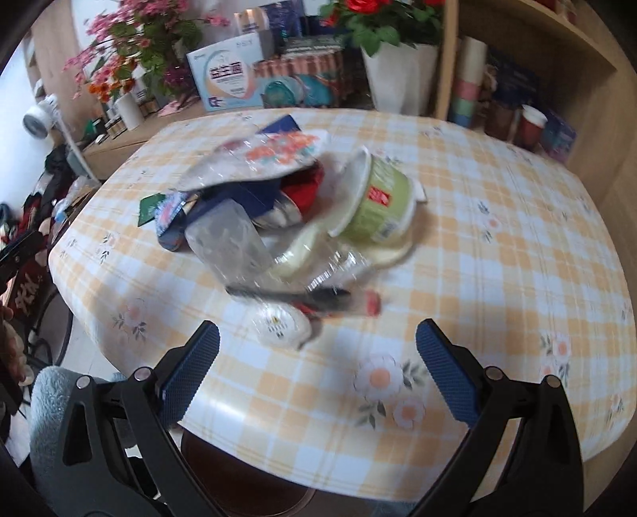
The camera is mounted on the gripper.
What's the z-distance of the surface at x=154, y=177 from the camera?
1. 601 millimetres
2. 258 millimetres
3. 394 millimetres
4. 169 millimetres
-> 3
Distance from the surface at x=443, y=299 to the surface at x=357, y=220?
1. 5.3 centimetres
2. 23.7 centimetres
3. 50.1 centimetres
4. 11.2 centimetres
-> 4
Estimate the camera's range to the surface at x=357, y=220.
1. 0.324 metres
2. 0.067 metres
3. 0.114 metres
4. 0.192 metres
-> 4
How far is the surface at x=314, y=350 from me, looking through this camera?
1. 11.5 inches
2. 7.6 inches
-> 2
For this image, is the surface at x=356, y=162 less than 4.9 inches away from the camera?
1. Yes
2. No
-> 2
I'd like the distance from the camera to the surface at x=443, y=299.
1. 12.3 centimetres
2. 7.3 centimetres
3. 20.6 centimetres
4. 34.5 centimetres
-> 3
